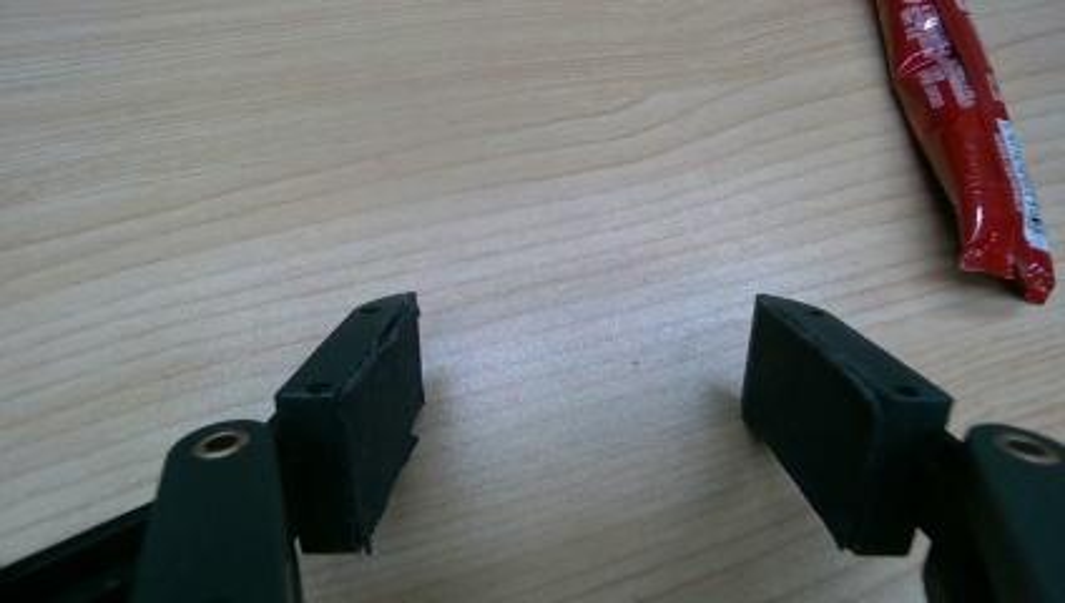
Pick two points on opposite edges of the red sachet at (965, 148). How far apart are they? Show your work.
Real size ≈ 2.0 cm
Opposite edges: (931, 162), (1013, 131)
Size in the image = sqrt((1013 - 931)^2 + (162 - 131)^2) = 88 px
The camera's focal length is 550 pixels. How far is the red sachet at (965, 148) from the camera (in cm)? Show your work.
Depth = focal length * real size / size in the image = 550 * 2.0 / 88 = 12.5 cm
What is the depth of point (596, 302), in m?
0.12
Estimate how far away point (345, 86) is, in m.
0.15
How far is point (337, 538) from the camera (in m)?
0.06
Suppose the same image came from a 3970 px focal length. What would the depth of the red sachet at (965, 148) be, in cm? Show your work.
Depth = focal length * real size / size in the image = 3970 * 2.0 / 88 = 90.2 cm
